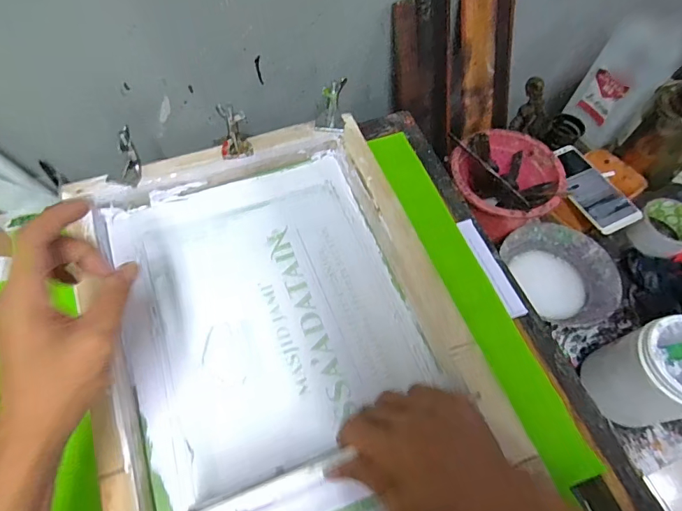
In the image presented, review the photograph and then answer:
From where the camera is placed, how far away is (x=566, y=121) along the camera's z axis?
777 millimetres

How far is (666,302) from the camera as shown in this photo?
638 mm

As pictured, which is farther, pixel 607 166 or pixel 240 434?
pixel 607 166

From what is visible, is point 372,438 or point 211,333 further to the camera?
point 211,333

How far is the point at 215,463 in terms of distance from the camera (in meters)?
0.395

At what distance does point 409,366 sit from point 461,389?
0.055 metres

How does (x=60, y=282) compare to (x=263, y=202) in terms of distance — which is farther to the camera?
(x=263, y=202)

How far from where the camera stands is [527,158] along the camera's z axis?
67.8 cm

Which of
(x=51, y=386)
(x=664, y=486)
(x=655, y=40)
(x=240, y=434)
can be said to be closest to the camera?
(x=51, y=386)

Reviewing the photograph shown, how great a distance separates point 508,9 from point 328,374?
584 millimetres

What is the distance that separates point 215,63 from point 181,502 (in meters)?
0.518

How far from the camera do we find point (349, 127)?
554mm

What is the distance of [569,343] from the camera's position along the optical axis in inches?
25.40

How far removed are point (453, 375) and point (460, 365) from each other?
13 millimetres

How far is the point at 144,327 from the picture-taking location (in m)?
0.445

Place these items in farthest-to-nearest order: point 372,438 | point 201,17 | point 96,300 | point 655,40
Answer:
point 655,40, point 201,17, point 372,438, point 96,300

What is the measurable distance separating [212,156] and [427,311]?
1.010ft

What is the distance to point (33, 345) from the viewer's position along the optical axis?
0.246 meters

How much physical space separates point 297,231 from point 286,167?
0.319 ft

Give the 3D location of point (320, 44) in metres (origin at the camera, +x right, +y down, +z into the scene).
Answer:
(-0.031, -0.302, 0.622)

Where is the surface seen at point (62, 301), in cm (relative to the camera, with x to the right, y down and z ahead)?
(-17.4, 2.9, 25.7)

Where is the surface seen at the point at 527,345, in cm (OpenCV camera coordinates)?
(19.4, 9.5, 47.7)

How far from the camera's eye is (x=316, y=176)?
0.559 m
